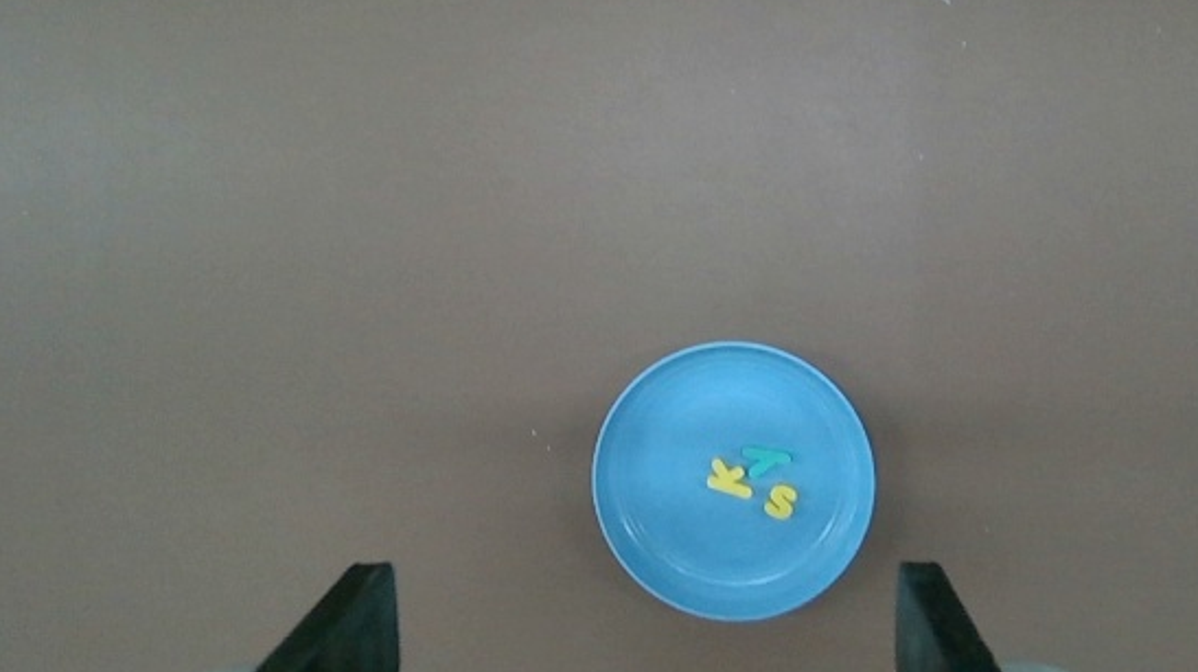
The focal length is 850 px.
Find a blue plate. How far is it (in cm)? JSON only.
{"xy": [732, 454], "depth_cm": 61.3}
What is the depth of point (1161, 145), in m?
0.590
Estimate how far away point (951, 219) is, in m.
0.604
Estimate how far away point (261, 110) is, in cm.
64.4
